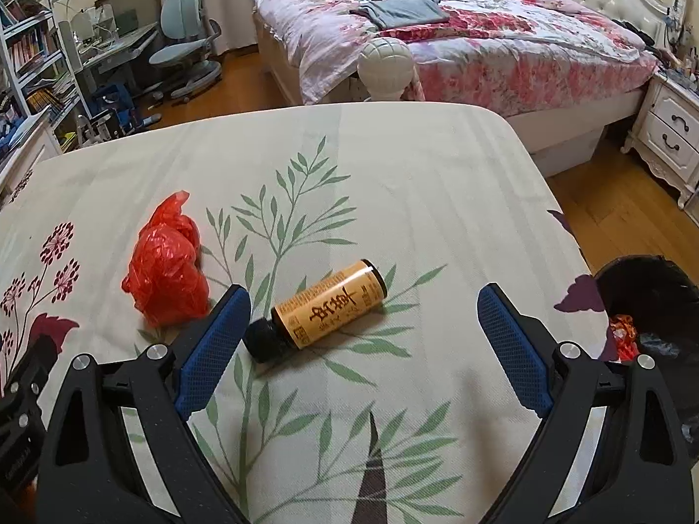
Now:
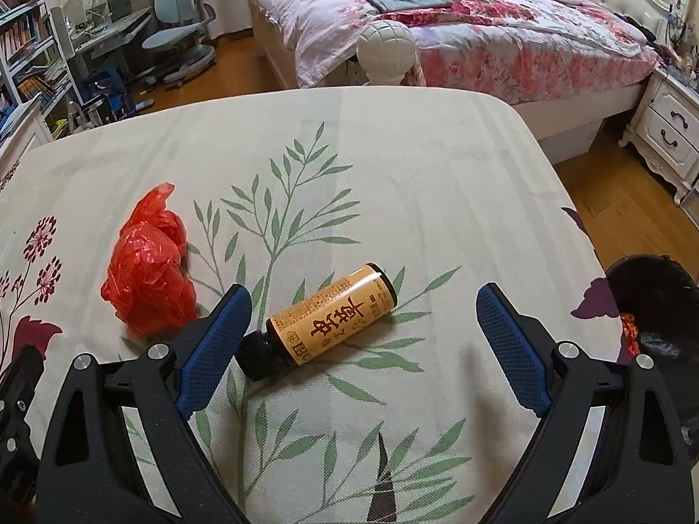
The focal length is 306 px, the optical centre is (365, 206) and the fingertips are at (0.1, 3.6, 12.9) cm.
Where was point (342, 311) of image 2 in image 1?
[337, 299]
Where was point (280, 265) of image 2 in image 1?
[284, 263]
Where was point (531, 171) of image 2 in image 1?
[519, 177]
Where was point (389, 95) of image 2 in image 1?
[384, 110]
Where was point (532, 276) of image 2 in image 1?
[517, 273]
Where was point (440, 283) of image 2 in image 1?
[428, 278]
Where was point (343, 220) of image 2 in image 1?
[341, 223]
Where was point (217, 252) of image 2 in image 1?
[227, 253]
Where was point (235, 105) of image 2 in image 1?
[240, 121]
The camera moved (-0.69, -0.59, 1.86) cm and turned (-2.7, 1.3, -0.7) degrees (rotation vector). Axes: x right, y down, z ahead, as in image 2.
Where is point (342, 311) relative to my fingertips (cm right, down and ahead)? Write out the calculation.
Match in image 1: (337, 299)
Lens distortion: small
Corrected for the turn = (337, 299) rotated by (2.7, -1.3, 0.7) degrees = (329, 283)
Shift in y = 283 - 311 = -28 px
Pixels from centre = 283 - 206 = 77 px
Depth = (focal length * move down - pixels from centre * move ahead) / shift = (306 * (-0.59) - 77 * 1.86) / (-28) = (-180.54 - 143.22) / (-28) = -323.76 / (-28) = 11.6 cm
Right of the camera: about -0.9 cm
Down from the camera: about 4.2 cm
Offset = (right, down, depth) - fingertips = (-0.9, 4.2, 11.6) - (0.1, 3.6, 12.9) = (-1.0, 0.6, -1.3) cm
Would the fingertips close on that exact spot? yes
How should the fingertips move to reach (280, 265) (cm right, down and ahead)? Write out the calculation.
Match in image 1: (284, 263)
Lens distortion: small
Corrected for the turn = (284, 263) rotated by (2.7, -1.3, 0.7) degrees = (277, 247)
Shift in y = 247 - 265 = -18 px
Pixels from centre = 247 - 206 = 41 px
Depth = (focal length * move down - pixels from centre * move ahead) / shift = (306 * (-0.59) - 41 * 1.86) / (-18) = (-180.54 - 76.26) / (-18) = -256.8 / (-18) = 14.3 cm
Right of the camera: about -4.1 cm
Down from the camera: about 2.9 cm
Offset = (right, down, depth) - fingertips = (-4.1, 2.9, 14.3) - (0.1, 3.6, 12.9) = (-4.2, -0.7, 1.4) cm
Would the fingertips close on that exact spot? no
